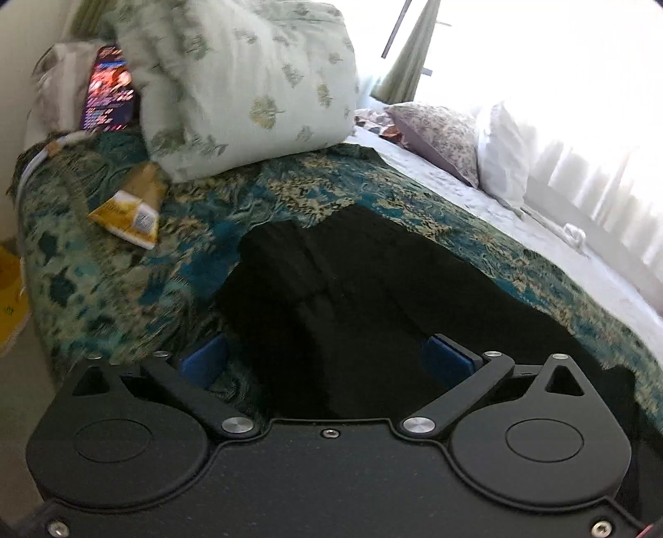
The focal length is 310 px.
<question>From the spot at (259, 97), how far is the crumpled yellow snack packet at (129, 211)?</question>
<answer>Approx. 0.204m.</answer>
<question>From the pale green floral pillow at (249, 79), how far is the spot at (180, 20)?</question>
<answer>Approx. 0.113m.</answer>
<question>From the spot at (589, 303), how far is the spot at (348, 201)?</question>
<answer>Approx. 0.492m.</answer>
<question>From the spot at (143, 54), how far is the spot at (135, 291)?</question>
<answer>Approx. 0.328m.</answer>
